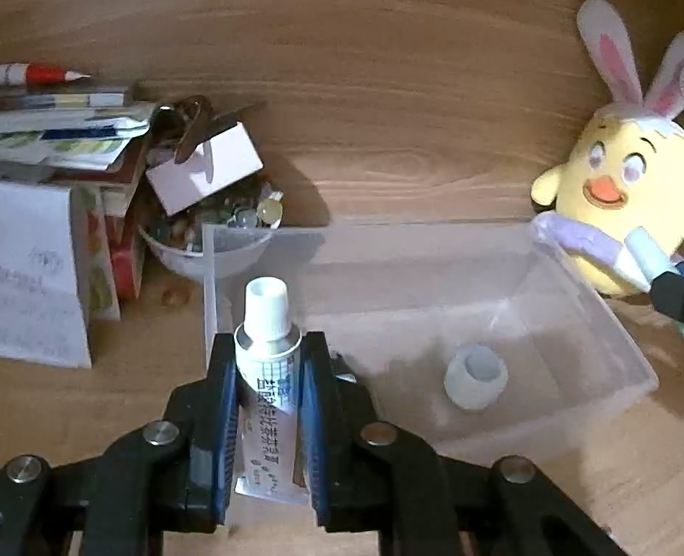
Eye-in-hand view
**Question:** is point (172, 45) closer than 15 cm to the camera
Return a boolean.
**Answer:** false

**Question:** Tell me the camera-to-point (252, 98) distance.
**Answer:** I'd estimate 32.3 cm.

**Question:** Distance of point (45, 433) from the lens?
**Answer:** I'd estimate 21.1 cm.

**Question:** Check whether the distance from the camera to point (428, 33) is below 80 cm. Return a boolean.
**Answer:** true

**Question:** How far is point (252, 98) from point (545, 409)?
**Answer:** roughly 32.0 cm

